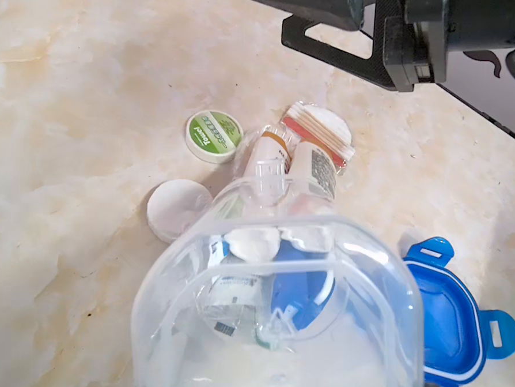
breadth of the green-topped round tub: 4.5 cm
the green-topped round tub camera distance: 31.3 cm
